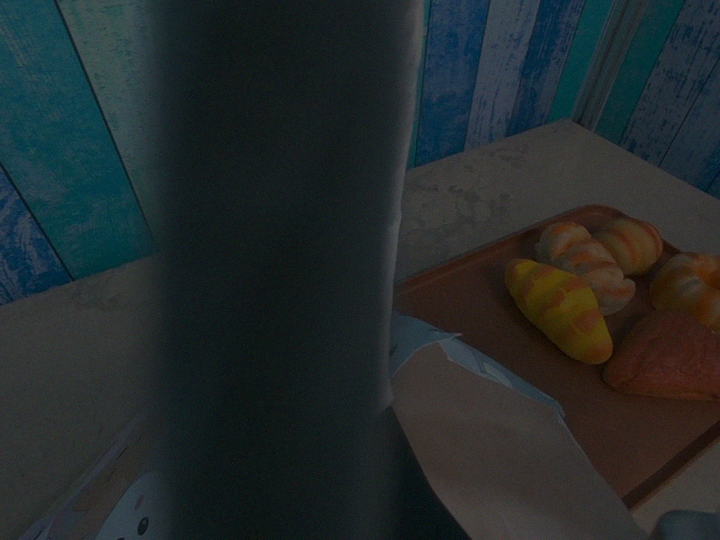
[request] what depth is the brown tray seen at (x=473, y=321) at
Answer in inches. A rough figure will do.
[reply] About 17 in.
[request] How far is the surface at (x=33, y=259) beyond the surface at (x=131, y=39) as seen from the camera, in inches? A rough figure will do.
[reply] About 3 in.
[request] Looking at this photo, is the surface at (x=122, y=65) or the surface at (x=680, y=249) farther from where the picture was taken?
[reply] The surface at (x=680, y=249).
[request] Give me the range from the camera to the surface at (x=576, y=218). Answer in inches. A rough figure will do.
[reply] About 22 in.
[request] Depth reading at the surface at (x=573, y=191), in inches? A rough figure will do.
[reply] About 24 in.
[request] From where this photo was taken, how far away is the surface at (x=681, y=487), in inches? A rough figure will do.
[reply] About 13 in.
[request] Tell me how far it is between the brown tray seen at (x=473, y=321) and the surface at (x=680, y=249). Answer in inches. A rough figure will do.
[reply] About 12 in.
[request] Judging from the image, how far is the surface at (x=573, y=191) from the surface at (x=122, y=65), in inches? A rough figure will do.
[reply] About 22 in.
